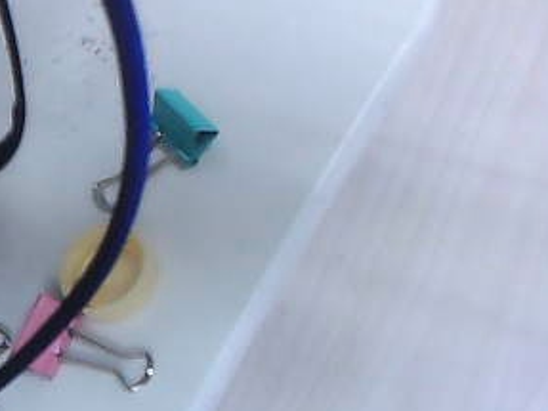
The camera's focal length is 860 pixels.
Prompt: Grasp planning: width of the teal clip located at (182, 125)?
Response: 1.8 centimeters

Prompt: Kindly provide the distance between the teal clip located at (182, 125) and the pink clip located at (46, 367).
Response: 10.1 centimeters

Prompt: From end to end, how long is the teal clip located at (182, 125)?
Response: 2.8 centimeters

